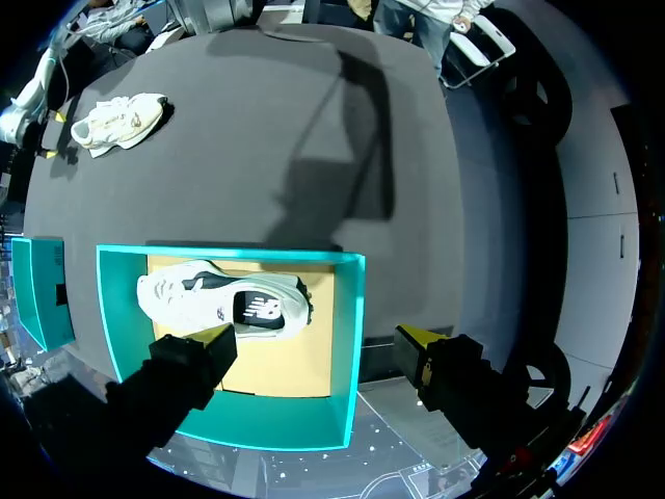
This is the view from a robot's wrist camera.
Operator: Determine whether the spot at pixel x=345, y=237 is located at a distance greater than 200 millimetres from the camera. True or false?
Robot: true
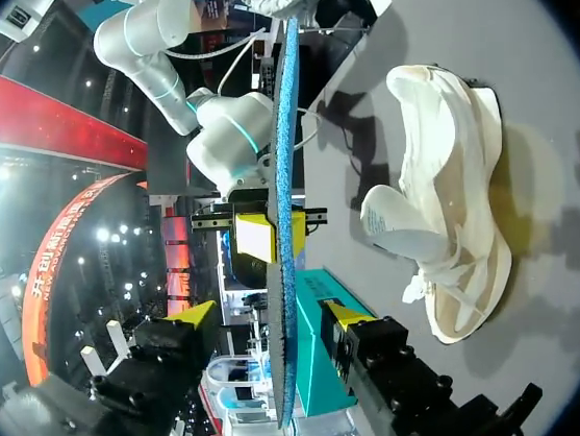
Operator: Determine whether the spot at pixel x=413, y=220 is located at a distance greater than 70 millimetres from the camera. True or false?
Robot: true
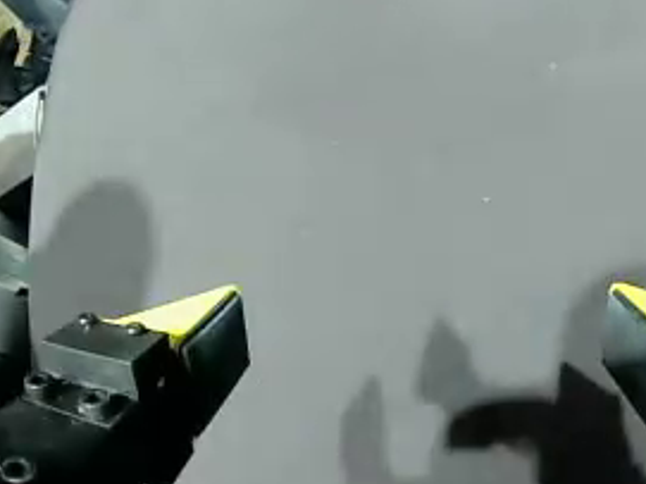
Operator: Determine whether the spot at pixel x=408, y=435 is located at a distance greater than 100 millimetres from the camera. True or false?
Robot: true
